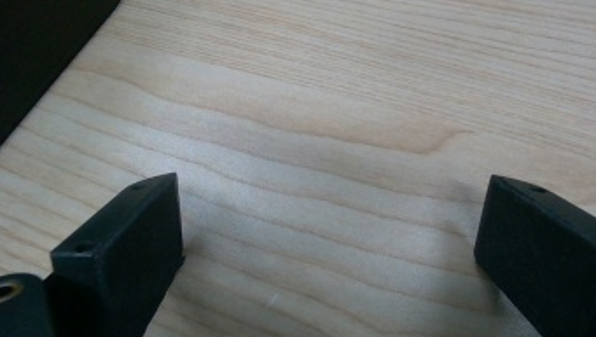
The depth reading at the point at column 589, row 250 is 6 cm.
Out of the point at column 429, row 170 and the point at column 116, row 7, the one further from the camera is the point at column 116, row 7.
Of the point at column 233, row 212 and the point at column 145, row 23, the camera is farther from the point at column 145, row 23.
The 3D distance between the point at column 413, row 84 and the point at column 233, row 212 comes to 7 cm.
